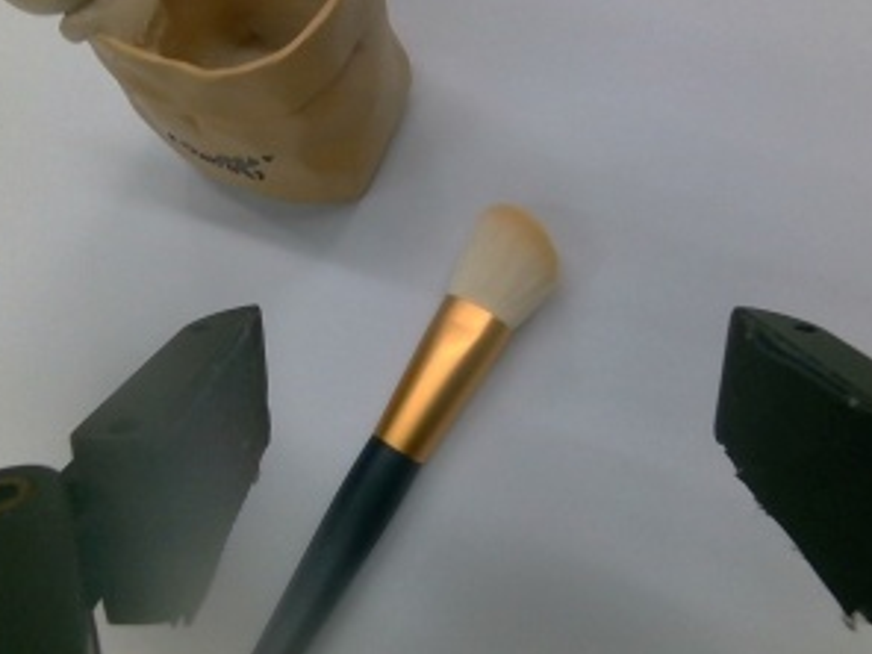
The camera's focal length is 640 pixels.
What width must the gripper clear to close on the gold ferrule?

1.9 cm.

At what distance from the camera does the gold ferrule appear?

18.3 cm.

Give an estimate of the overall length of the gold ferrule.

4.6 cm.

